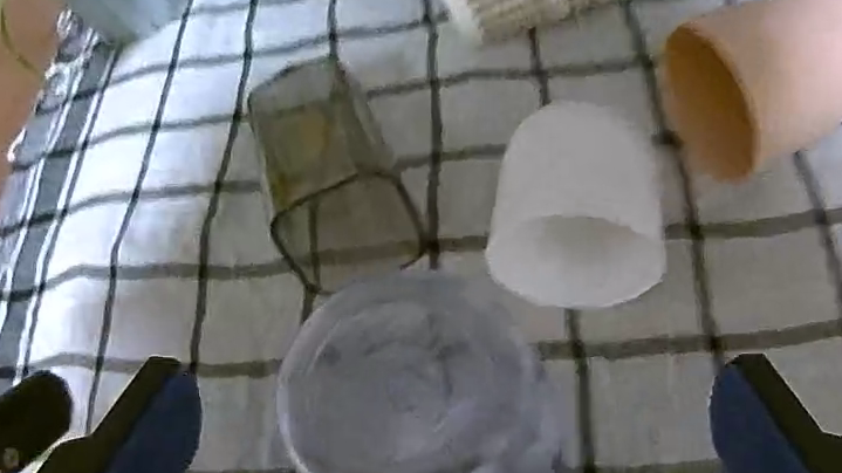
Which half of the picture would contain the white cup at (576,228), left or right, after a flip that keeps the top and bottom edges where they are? Left
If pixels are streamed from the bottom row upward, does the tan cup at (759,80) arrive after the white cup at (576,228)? Yes
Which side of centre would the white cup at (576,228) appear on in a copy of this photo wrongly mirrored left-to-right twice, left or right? Right
